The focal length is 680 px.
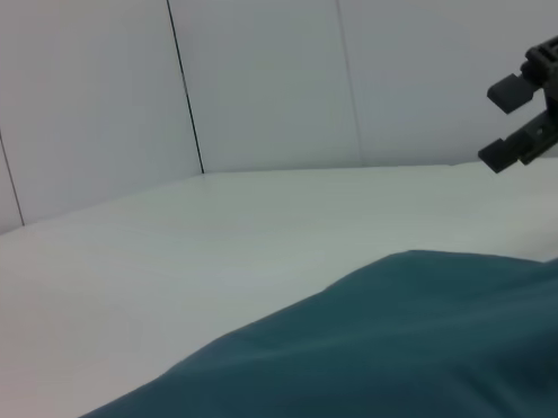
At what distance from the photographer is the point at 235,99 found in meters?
1.269

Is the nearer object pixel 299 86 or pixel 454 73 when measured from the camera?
pixel 454 73

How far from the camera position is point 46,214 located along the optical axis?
1148 mm

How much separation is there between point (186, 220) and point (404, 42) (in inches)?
16.14

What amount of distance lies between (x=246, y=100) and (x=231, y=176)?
14.1 centimetres

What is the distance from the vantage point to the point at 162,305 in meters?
0.574

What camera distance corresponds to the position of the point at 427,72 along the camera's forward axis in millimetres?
998

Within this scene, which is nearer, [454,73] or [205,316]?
[205,316]

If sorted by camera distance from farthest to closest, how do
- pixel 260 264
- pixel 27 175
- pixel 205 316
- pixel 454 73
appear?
pixel 27 175, pixel 454 73, pixel 260 264, pixel 205 316

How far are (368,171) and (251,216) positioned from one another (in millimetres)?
258

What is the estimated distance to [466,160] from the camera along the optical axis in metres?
0.997

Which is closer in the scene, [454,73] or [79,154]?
[454,73]

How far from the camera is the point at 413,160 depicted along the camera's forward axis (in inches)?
41.35

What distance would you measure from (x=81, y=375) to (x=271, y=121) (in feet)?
2.703

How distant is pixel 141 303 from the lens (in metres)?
0.593

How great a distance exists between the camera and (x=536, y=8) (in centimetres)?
87.1

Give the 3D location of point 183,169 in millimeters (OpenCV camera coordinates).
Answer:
(-188, -78, 1339)

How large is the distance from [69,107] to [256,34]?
35.0 centimetres

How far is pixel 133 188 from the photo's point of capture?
4.158ft

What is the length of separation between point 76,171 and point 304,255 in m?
0.668

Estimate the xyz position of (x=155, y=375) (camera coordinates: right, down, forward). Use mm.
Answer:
(-78, 105, 432)

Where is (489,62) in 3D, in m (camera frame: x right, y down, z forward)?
(0.279, -0.195, 0.931)

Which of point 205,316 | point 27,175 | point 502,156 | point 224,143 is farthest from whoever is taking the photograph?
point 224,143
